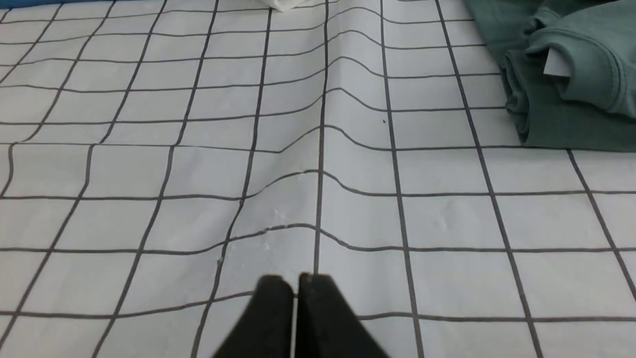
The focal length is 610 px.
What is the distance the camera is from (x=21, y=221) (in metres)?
0.328

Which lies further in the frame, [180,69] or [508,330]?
[180,69]

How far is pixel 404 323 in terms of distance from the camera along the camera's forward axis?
26.8cm

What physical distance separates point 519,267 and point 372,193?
0.082 meters

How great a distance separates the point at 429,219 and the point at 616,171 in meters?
0.108

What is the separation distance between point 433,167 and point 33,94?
0.279m

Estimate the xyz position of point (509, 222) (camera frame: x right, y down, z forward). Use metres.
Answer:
(0.095, 0.022, 0.313)

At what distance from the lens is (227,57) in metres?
0.455

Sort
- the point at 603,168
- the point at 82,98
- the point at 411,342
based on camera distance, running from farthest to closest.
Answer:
the point at 82,98
the point at 603,168
the point at 411,342

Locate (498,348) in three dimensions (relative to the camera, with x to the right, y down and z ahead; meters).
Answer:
(0.073, 0.069, 0.259)

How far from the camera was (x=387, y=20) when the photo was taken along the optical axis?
0.481 m

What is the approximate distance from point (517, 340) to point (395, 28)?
282 mm

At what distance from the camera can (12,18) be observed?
0.526 metres

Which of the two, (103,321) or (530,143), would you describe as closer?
(103,321)

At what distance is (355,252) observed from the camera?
29.8 cm

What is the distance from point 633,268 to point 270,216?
0.168 meters

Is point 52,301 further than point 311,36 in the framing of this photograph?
No

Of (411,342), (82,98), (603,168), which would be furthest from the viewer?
(82,98)

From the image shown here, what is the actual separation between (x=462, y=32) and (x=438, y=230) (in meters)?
0.210

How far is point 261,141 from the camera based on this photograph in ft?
1.215

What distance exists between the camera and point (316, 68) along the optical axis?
0.425 meters

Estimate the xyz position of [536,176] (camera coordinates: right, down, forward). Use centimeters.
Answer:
(11.7, -0.1, 33.8)

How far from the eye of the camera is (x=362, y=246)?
303mm
